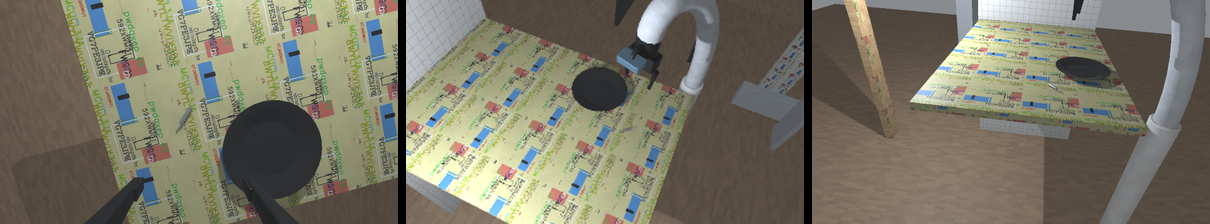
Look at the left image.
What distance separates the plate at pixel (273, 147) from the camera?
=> 40 cm
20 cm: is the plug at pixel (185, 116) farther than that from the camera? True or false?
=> true
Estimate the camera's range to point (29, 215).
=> 135 cm
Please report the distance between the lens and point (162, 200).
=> 41 cm
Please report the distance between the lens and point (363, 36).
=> 40 cm
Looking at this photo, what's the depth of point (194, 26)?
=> 38 cm
